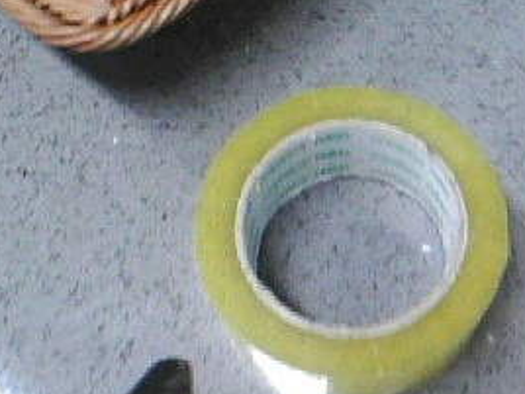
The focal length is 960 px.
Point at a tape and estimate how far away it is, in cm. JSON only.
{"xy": [328, 134], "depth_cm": 35.9}
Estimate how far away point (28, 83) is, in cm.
41.3
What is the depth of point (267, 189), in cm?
36.6
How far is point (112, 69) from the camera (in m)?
0.416
